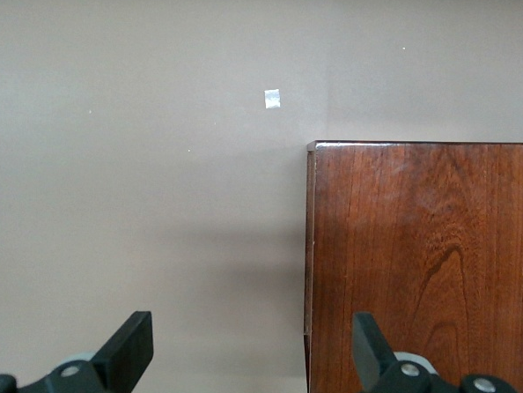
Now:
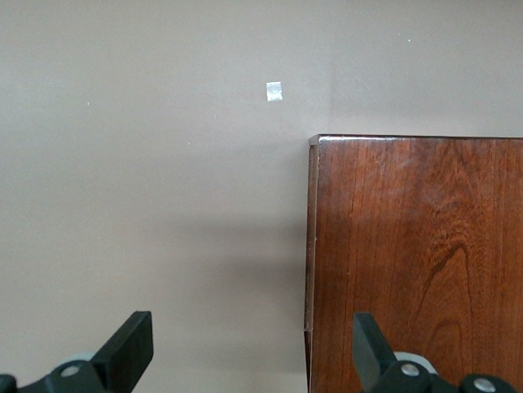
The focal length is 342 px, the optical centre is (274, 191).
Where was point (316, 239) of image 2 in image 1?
[314, 243]
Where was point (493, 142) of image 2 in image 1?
[485, 147]
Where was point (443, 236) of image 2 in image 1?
[438, 239]
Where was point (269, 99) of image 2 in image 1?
[268, 106]
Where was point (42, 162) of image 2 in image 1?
[45, 169]
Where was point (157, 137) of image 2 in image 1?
[157, 144]
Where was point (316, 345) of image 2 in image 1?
[315, 348]
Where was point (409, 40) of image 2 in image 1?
[404, 48]
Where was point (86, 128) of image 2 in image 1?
[88, 135]
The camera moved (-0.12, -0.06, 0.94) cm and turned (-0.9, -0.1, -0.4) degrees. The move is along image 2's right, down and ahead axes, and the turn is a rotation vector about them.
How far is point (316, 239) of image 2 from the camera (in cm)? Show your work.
Match in image 1: (314, 243)
Lens distortion: small
Without the rotation = (314, 243) rotated by (0.9, 0.1, 0.4) degrees = (314, 238)
Parallax in x = 314 − 316 = -2 px, too small to triangulate
Depth ≈ 37.3 cm
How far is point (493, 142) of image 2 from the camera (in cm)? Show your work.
Match in image 1: (485, 147)
Lens distortion: small
Without the rotation = (485, 147) rotated by (0.9, 0.1, 0.4) degrees = (487, 143)
Parallax in x = 487 − 493 = -6 px, too small to triangulate
Depth ≈ 35.2 cm
